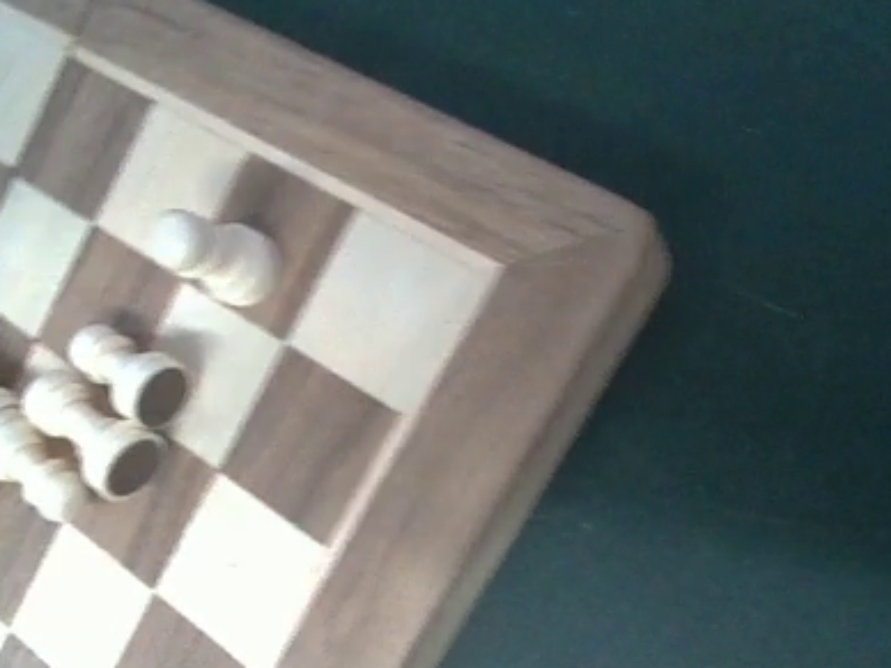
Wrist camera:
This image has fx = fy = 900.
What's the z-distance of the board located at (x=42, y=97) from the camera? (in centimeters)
About 21 centimeters from the camera.

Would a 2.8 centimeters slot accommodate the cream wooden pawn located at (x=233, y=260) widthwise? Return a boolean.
True

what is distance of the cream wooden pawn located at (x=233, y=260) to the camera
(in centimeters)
It's about 17 centimeters away.

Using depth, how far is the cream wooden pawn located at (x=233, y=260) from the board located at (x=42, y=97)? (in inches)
Around 3 inches.

